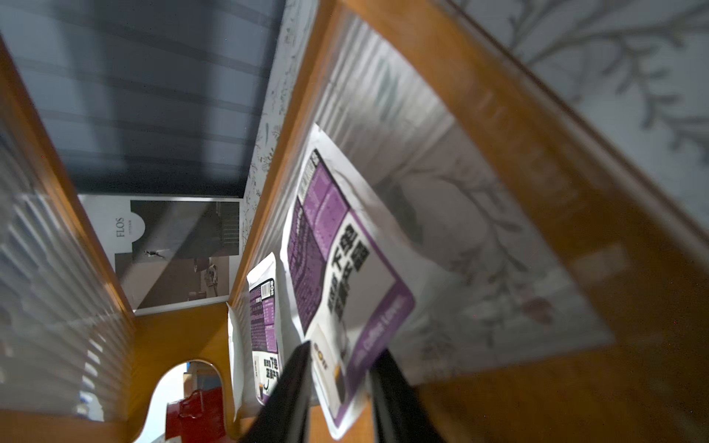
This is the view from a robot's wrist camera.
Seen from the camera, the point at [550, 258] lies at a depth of 0.065 metres.
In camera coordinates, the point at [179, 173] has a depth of 0.413 metres.
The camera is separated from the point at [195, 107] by 0.344 metres.
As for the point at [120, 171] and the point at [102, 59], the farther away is the point at [120, 171].
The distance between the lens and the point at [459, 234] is 0.088 metres.
